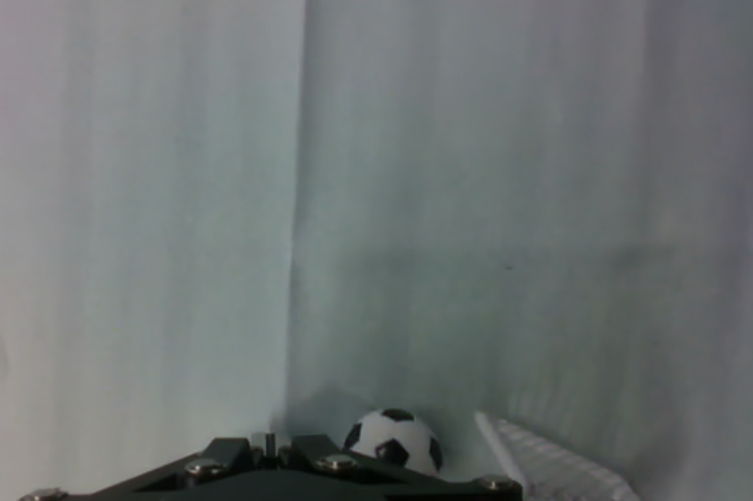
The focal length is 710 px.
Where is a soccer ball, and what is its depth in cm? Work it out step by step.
Pixel: (389, 437)
Endpoints: (355, 424), (442, 452)
Size in pixels = √((442 − 355)² + (452 − 424)²) = 91 px
Actual size ≈ 3.1 cm
Distance = focal length × actual size / size in pixels = 710 × 3.1 / 91 = 24.2 cm
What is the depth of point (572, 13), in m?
0.24
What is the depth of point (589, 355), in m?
0.25
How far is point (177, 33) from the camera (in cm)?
24.1
